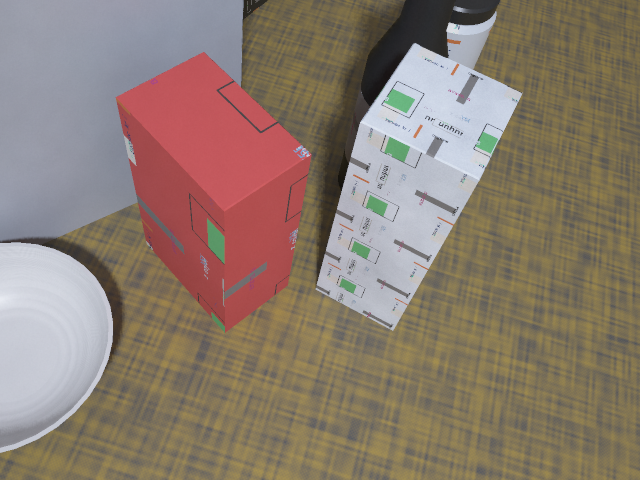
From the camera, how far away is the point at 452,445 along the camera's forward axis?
1.527 feet

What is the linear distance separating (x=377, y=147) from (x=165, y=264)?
22.9 cm

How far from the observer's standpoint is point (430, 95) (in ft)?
1.172

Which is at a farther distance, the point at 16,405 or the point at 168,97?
the point at 16,405

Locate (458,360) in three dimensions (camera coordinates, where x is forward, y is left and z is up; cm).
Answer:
(49.9, -10.7, -9.3)

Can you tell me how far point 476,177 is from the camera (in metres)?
0.332

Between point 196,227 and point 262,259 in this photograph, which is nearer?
point 196,227

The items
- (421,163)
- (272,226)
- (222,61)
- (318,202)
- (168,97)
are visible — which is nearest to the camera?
(421,163)

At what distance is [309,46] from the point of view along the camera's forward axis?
652 mm

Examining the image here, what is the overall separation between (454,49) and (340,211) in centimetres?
18.3

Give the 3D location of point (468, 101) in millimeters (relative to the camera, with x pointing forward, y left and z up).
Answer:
(359, -82, 77)

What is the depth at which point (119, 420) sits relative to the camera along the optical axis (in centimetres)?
44.5

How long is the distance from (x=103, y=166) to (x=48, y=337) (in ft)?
0.425

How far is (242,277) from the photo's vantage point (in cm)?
43.0

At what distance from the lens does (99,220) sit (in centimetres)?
52.2

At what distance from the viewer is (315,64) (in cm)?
64.1

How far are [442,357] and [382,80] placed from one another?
21.4 cm
